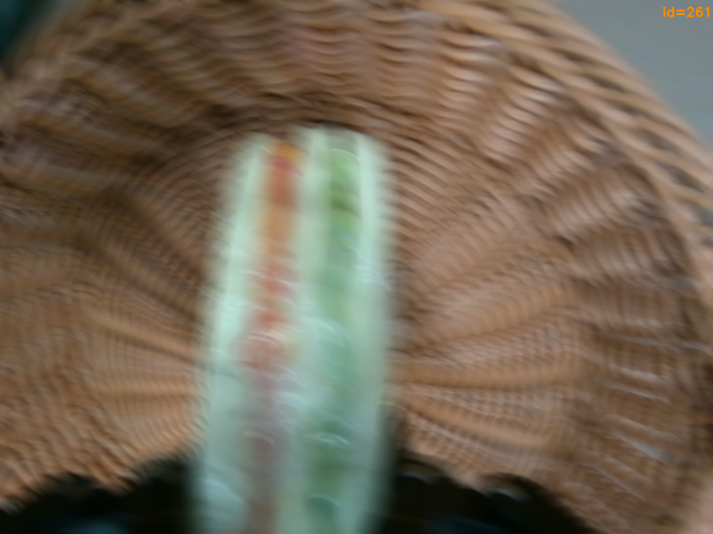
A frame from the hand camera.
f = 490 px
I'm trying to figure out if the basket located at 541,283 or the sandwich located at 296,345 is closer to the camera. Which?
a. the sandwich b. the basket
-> a. the sandwich
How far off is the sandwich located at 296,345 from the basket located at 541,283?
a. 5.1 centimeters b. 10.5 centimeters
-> b. 10.5 centimeters
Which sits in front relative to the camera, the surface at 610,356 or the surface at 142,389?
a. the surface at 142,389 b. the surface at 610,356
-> b. the surface at 610,356
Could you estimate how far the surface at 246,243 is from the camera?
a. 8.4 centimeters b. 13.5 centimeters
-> b. 13.5 centimeters
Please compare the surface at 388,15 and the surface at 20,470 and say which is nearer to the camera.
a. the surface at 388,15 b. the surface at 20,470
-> a. the surface at 388,15
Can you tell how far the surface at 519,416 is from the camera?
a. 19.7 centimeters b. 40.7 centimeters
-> a. 19.7 centimeters
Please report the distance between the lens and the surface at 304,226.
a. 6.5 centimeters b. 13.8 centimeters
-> b. 13.8 centimeters
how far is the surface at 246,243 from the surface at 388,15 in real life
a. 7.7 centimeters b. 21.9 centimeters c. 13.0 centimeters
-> a. 7.7 centimeters
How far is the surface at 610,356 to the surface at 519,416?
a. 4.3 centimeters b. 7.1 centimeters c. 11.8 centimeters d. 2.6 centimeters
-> a. 4.3 centimeters
